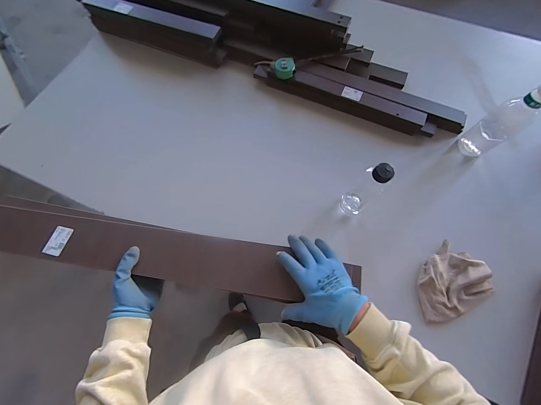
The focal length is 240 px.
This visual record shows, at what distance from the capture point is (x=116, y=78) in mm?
832

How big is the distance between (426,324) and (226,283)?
517 mm

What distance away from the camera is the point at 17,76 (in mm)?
1786

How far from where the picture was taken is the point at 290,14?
0.805m

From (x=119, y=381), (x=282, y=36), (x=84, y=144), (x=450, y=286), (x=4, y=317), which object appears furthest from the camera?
(x=4, y=317)

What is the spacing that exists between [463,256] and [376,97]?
53.2 cm

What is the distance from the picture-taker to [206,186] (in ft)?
2.786

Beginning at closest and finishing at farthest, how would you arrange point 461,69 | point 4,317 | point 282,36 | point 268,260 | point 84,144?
point 268,260 → point 84,144 → point 282,36 → point 461,69 → point 4,317

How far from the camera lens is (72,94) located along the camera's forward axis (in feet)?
2.563

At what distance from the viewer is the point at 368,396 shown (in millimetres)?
239

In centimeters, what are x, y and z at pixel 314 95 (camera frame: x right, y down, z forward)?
(15.4, -36.9, 81.5)

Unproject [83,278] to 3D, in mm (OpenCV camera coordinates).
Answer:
(-1192, 484, 1502)

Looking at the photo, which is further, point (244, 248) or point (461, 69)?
point (461, 69)

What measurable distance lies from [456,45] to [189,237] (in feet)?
4.095

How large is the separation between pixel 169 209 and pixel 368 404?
0.767 meters

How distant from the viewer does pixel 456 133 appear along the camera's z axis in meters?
0.776

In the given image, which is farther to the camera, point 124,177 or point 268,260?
point 124,177

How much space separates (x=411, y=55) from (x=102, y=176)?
136.7 centimetres

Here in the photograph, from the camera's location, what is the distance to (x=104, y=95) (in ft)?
2.624

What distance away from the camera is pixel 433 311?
584mm

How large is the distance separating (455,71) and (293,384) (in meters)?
1.254

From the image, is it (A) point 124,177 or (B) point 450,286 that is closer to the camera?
(B) point 450,286

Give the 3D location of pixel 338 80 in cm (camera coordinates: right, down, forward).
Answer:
(23.3, -41.4, 80.1)
